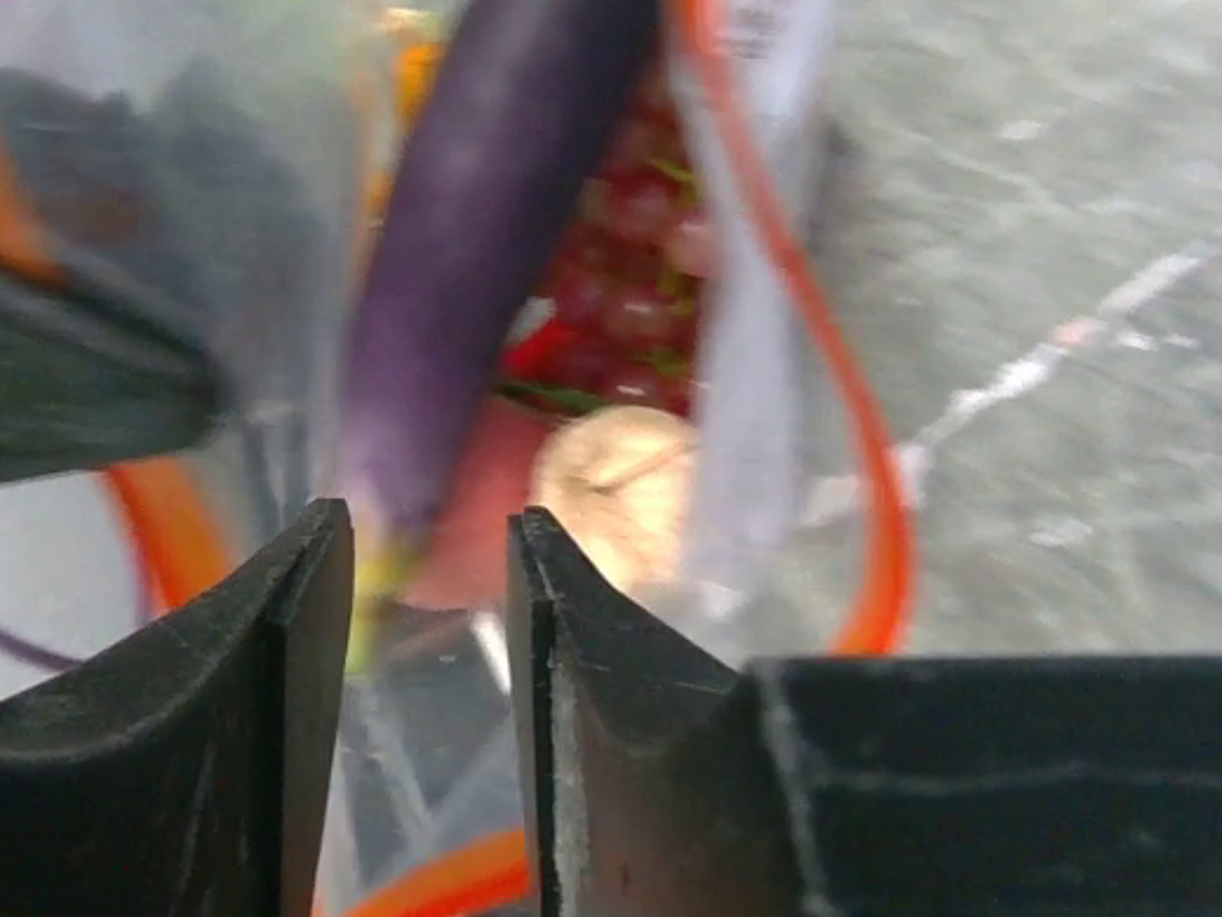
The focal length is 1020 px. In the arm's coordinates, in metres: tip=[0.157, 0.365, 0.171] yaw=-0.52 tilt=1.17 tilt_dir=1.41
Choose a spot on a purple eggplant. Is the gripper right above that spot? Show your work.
Purple eggplant: at (487, 189)
Going straight down, the gripper lands at: (846, 541)
Gap right in the picture ≈ -0.029 m
Gap up in the picture ≈ 0.072 m
Picture right, in the arm's axes = (cos(yaw), sin(yaw)) = (cos(-0.52), sin(-0.52)) = (0.868, -0.497)
Picture up, in the arm's axes = (-sin(yaw), cos(yaw)) = (0.497, 0.868)
Move = gap right * picture right + gap up * picture up = -0.029 * (0.868, -0.497) + 0.072 * (0.497, 0.868) = (0.011, 0.077) m
Target = tip + move = (0.157, 0.365) + (0.011, 0.077) = (0.168, 0.442) m
Length of the move = sqrt(0.011^2 + 0.077^2) = 0.078 m
Lined up (within 0.02 m)? 0.078 >= 0.02, so no
